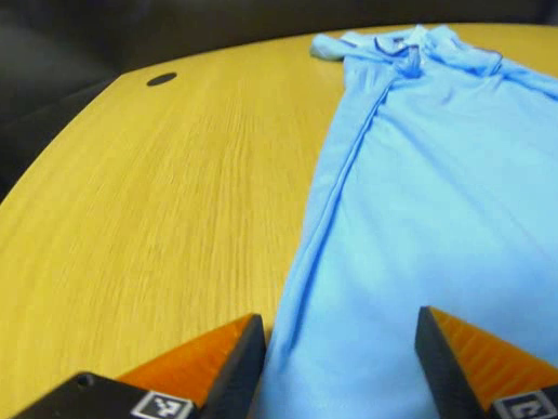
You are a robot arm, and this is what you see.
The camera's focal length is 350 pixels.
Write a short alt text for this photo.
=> A light blue piece of fabric lies on a wood-grain tabletop in front of a gripper's orange and black fingers.
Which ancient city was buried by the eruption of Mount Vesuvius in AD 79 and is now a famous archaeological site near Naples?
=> Pompeii was buried by the eruption of Mount Vesuvius in AD 79.
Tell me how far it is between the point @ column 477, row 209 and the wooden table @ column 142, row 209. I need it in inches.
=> Approx. 9.2 in
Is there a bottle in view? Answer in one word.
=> No
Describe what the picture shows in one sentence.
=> A light blue cloth item, bunched up at its far end, is spread over a yellowish-brown wooden table, with two orange and black gripper fingers in the foreground.
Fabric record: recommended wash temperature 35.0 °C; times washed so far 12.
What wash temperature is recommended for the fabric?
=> The recommended wash temperature is 35.0 °C.
